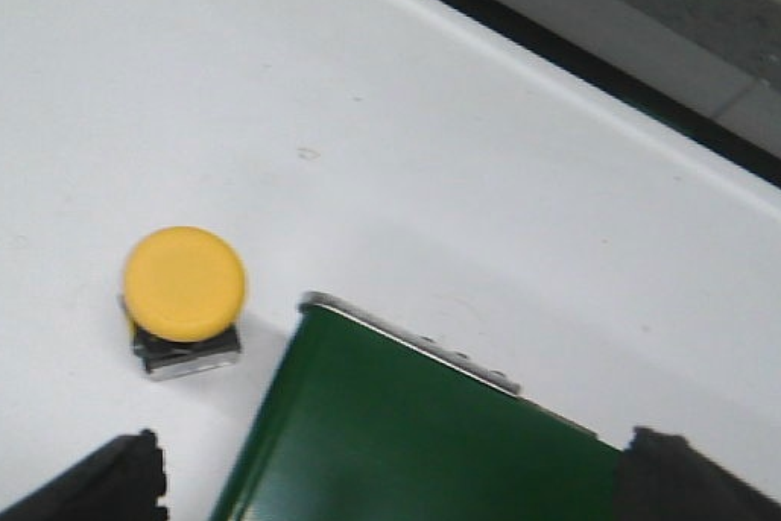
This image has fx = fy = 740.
Looking at the picture, what's the actual width of the yellow button at (x=183, y=275)?
~1.4 inches
